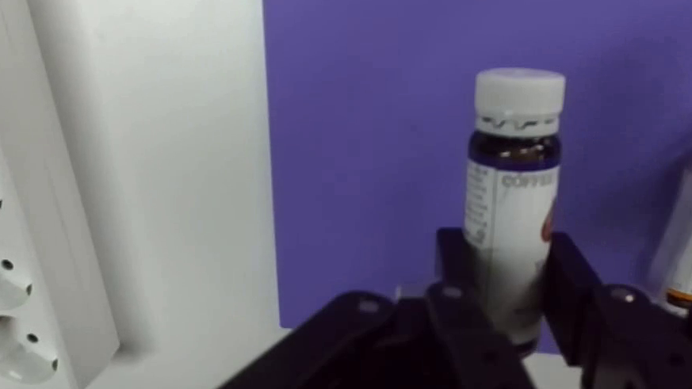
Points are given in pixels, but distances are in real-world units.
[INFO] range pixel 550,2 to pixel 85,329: 26.0 cm
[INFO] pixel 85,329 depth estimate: 29.6 cm
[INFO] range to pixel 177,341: 32.1 cm
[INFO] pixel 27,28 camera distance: 25.8 cm
